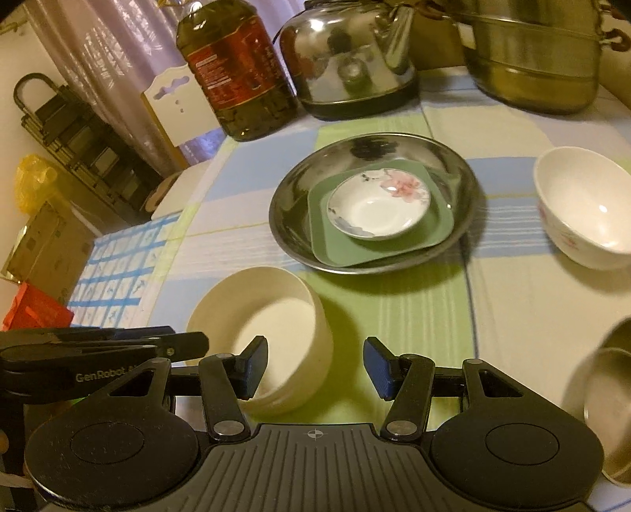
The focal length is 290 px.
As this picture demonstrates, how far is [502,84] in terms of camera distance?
12.03 inches

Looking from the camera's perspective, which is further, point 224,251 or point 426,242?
point 224,251

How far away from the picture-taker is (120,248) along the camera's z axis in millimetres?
1090

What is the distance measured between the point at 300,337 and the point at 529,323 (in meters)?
0.189

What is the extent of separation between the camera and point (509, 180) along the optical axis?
0.259m

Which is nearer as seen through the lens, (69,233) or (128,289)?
(128,289)

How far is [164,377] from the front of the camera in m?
0.075

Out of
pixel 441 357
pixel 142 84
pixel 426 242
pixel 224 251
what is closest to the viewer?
pixel 441 357

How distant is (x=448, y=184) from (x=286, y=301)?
198 mm

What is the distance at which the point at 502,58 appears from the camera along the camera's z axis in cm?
26.9

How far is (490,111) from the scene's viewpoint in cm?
33.7

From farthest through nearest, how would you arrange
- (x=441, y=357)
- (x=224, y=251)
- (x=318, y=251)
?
(x=224, y=251)
(x=318, y=251)
(x=441, y=357)

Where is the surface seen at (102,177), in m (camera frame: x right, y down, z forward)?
(-1.485, -0.665, 1.598)

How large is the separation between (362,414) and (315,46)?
0.481 metres

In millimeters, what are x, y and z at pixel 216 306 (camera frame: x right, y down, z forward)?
(-86, 30, 248)

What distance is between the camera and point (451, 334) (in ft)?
0.667

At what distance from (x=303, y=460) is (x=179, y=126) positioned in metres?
1.579

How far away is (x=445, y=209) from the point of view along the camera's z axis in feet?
0.854

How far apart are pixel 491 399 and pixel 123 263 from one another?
124.3cm

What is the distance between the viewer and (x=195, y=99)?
1122mm

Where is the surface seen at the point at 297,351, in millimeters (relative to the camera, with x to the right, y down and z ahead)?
(-14, 66, 238)

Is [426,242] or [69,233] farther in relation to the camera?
[69,233]

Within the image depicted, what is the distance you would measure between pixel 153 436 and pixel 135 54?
192.9cm
